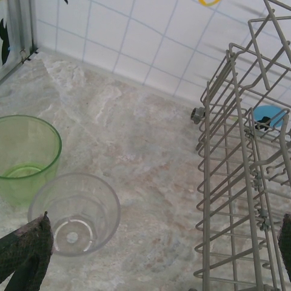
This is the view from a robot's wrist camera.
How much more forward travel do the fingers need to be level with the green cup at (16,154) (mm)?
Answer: Approx. 197 mm.
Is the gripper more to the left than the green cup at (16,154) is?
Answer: No.
